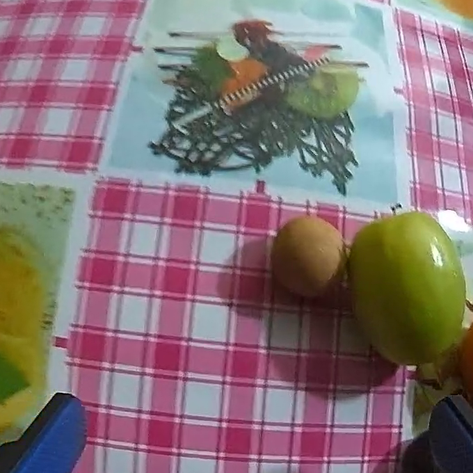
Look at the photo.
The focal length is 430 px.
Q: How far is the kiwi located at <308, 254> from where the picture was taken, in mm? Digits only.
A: 132
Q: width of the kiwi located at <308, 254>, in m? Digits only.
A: 0.024
